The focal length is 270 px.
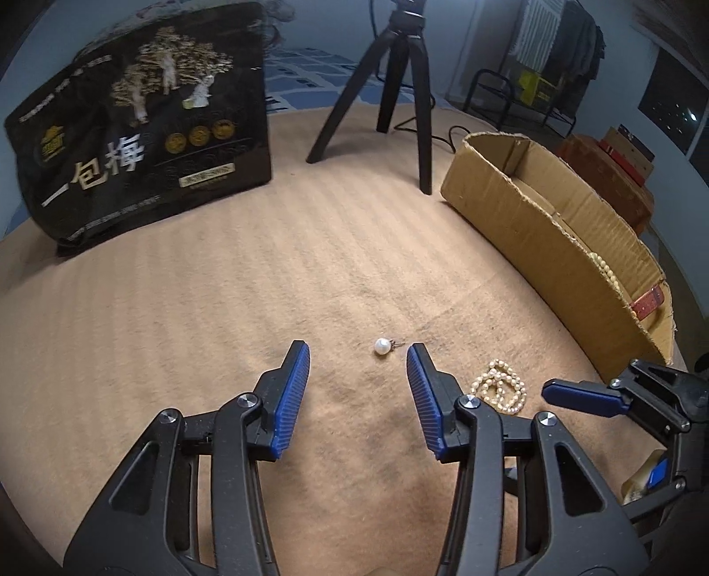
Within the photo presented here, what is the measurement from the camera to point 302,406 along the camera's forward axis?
0.404 feet

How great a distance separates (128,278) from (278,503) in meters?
0.173

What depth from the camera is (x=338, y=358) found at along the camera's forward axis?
0.141 metres

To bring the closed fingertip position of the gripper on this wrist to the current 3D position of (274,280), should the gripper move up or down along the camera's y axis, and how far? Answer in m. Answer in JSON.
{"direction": "up", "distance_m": 0.034}

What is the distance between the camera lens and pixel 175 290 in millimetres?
148

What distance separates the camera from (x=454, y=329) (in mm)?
161

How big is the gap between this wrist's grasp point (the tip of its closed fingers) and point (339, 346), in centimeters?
1.7

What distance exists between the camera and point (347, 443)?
0.115m

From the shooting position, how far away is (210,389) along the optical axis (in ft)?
0.389

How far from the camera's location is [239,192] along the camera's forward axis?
0.212 metres

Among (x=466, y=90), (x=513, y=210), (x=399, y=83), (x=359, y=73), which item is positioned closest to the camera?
(x=513, y=210)

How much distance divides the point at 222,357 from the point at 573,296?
236 millimetres

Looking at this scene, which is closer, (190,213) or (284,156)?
(190,213)

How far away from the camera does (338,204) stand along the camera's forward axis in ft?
0.710

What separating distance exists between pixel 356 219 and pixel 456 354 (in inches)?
4.80

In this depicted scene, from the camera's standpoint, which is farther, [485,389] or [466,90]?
[466,90]

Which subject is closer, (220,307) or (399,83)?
(220,307)

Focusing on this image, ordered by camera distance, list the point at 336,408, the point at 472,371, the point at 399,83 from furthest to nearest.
the point at 399,83 > the point at 472,371 > the point at 336,408

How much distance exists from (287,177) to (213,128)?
8.4cm

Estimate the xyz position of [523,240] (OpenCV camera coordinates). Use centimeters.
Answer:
(12.8, -3.0, 17.8)

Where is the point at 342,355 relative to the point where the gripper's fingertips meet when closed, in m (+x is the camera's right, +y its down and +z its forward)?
(-0.007, 0.006, 0.012)

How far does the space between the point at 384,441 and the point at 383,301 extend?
0.271ft

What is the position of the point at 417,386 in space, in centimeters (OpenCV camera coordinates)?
(2.4, 4.2, 9.9)

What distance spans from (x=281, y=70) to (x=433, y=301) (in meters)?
0.746

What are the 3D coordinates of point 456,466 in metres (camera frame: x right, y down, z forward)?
(0.052, 0.097, 0.111)

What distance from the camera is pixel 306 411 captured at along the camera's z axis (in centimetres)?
12.2

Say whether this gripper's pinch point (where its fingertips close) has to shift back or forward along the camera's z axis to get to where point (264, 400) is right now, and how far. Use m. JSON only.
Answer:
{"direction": "back", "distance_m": 0.053}
